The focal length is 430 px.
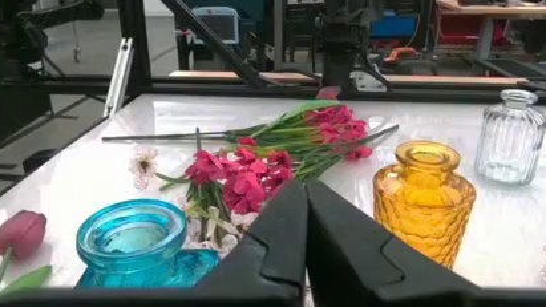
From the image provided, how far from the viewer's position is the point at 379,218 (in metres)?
0.332

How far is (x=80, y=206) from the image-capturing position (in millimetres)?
430

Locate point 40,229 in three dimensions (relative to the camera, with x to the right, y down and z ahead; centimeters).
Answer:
(-19.6, 6.3, 36.1)

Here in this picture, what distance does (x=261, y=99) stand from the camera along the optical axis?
74.7 centimetres

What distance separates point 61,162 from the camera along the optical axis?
1.710ft

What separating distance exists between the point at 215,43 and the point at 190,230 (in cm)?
44.9

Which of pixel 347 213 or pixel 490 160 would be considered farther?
pixel 490 160

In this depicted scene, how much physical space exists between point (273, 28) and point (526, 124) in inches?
101.20

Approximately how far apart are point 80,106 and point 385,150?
328.5cm

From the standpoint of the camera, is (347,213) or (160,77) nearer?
(347,213)

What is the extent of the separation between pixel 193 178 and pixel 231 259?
1.071 feet

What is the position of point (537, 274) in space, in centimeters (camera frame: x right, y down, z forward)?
(20.6, 9.4, 34.3)

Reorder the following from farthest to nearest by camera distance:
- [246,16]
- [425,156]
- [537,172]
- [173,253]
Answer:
[246,16]
[537,172]
[425,156]
[173,253]

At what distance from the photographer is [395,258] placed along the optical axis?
0.068m

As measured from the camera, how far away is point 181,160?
523mm

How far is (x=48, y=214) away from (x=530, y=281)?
423 mm

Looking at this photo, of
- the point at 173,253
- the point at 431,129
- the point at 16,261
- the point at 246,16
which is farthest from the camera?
the point at 246,16

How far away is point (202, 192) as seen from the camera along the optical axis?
38.2 centimetres

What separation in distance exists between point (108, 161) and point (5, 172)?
2250 millimetres

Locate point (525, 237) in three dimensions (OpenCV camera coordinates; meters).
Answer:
(0.222, 0.073, 0.385)

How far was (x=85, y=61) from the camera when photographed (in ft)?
13.275

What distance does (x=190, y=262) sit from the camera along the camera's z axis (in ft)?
0.657

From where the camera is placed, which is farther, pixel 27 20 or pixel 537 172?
pixel 27 20
